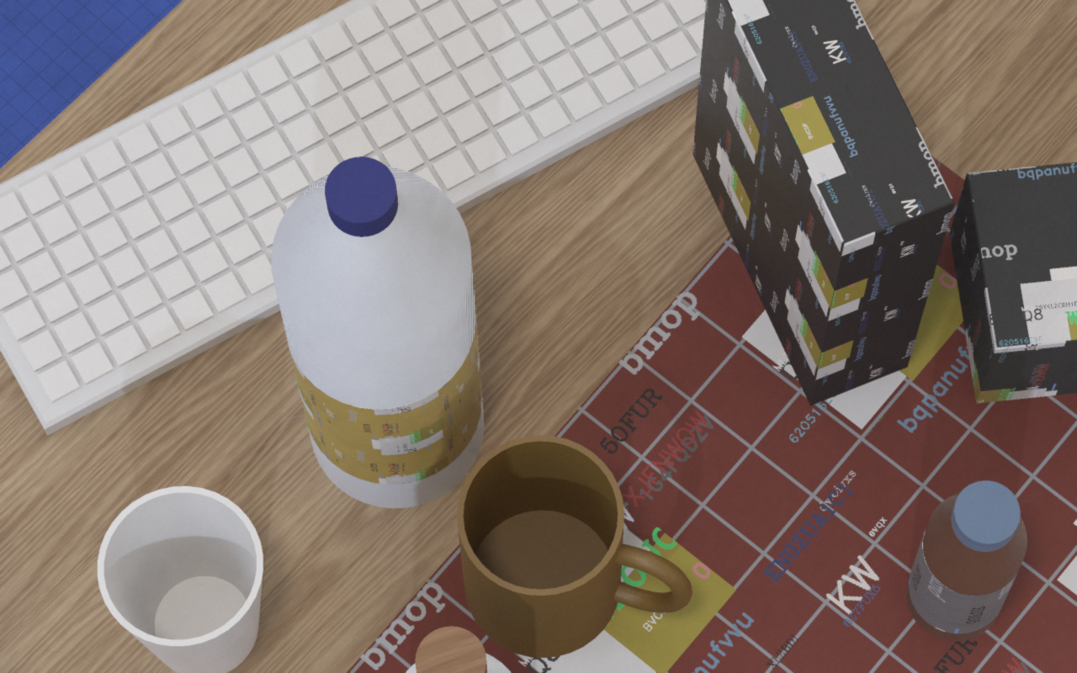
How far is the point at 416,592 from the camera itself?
5.440 ft

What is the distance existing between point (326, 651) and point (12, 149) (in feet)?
3.313

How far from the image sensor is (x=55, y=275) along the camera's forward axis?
1699mm

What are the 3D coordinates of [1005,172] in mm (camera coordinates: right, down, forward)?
(229, -80, 1642)

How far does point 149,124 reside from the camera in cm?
173.0

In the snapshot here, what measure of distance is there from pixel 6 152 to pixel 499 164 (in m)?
0.930

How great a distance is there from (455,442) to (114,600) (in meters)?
0.182

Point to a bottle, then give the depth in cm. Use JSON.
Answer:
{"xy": [967, 562], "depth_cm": 154.2}

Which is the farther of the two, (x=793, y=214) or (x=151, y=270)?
(x=151, y=270)

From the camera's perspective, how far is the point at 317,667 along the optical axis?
5.399 feet

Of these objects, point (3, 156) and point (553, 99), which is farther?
point (3, 156)

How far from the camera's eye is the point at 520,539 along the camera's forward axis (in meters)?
1.662

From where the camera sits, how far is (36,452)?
1685 mm

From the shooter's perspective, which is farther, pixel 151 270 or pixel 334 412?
pixel 151 270

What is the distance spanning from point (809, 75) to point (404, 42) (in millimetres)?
304

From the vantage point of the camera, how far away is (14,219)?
1.710 m

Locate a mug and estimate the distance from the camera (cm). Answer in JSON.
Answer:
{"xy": [549, 542], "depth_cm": 166.1}

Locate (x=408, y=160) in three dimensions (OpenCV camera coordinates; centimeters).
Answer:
(-6.7, -9.0, 171.9)

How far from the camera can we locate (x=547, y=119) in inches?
67.94
